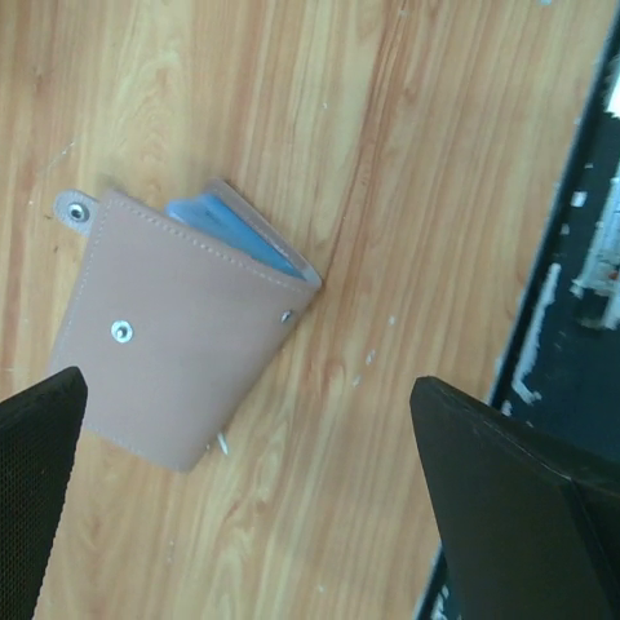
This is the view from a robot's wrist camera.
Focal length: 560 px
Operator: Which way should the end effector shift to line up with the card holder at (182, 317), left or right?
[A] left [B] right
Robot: [A] left
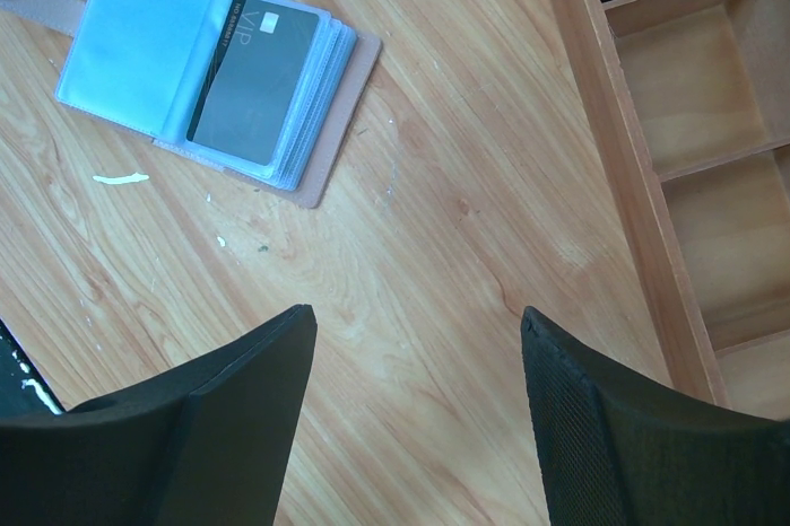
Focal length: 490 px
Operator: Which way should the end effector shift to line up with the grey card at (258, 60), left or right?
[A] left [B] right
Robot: [A] left
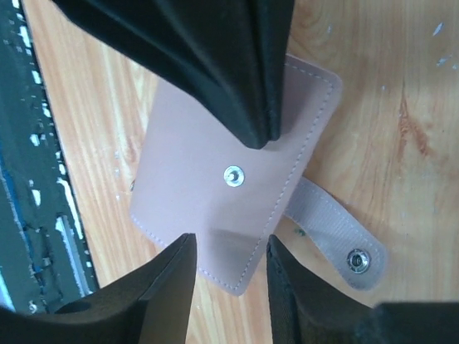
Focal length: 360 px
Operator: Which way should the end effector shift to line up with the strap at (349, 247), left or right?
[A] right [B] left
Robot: [A] right
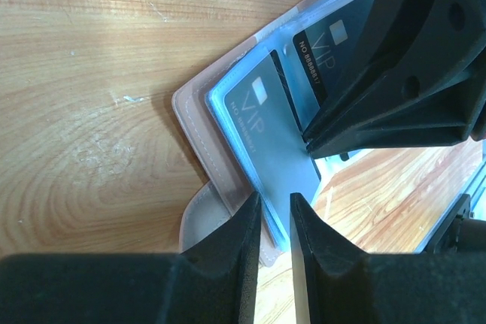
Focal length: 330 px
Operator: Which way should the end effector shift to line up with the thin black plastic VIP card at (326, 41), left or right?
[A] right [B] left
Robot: [A] right
